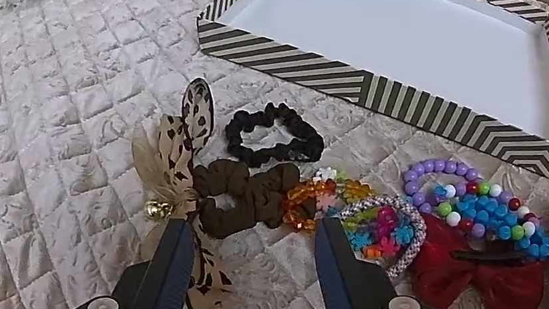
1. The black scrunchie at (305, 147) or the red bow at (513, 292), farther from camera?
The black scrunchie.
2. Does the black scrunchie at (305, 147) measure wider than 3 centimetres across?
Yes.
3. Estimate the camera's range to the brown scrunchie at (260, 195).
23.8 centimetres.
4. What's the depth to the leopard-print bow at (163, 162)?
25.4 centimetres.
